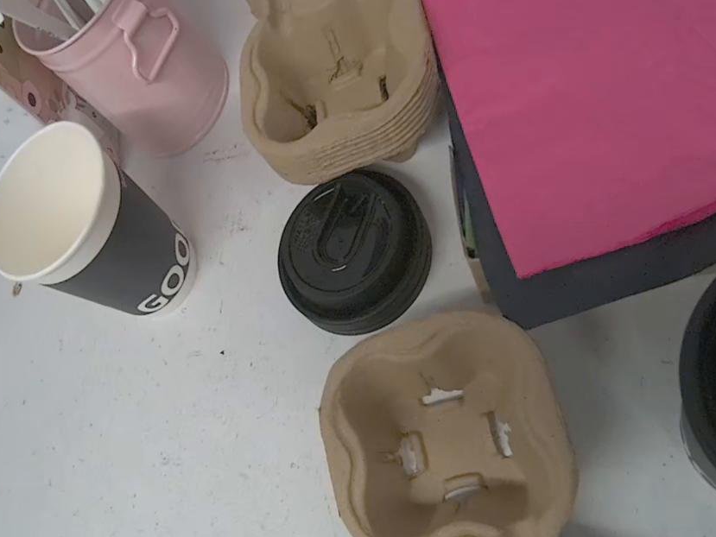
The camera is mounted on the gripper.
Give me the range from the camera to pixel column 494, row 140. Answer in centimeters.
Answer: 29
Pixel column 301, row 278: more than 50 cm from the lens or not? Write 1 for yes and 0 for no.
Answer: 0
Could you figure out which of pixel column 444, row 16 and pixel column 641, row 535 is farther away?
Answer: pixel column 444, row 16
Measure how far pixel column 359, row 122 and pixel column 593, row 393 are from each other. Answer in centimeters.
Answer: 16
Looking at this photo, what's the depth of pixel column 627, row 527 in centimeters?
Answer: 27
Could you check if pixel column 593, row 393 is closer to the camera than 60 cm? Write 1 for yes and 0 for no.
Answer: 1
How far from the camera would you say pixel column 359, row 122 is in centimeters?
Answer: 30
